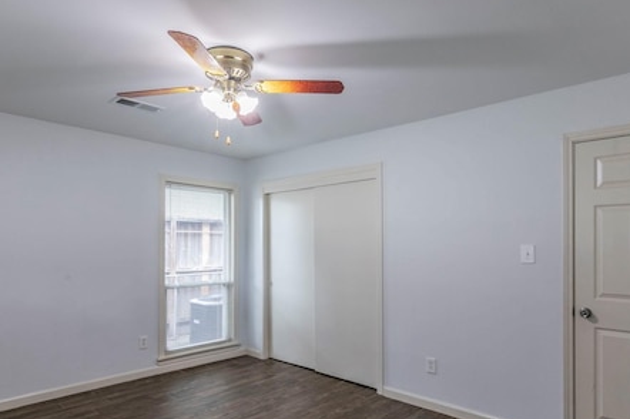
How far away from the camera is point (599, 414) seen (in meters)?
2.58

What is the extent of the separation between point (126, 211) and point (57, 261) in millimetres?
797

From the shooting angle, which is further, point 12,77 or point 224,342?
point 224,342

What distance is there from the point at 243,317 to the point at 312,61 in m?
3.59

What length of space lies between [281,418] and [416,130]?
9.03 ft

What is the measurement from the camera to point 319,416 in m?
3.14

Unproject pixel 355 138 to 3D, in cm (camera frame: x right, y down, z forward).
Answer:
(41, -71, 409)

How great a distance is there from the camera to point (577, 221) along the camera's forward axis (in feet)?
9.08

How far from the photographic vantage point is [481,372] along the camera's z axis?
10.1 feet

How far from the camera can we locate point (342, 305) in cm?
414

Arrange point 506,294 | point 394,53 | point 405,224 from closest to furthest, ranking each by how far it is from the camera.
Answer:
point 394,53
point 506,294
point 405,224

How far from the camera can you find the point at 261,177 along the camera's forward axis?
5046 millimetres

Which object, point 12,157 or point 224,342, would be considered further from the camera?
point 224,342

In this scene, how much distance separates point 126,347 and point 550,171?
418 centimetres

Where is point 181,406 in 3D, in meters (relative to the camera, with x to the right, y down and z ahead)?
(-1.17, 1.74, 3.30)

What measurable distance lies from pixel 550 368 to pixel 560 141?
162 centimetres

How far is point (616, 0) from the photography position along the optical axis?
1917 millimetres

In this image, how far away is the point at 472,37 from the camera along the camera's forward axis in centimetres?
223

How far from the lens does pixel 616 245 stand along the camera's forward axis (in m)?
2.63

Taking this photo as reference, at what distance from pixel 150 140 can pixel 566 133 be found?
12.6 feet

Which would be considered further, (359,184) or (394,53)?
(359,184)

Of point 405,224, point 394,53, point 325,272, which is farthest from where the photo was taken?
point 325,272

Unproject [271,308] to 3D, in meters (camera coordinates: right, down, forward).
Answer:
(-0.56, 1.27, 4.89)
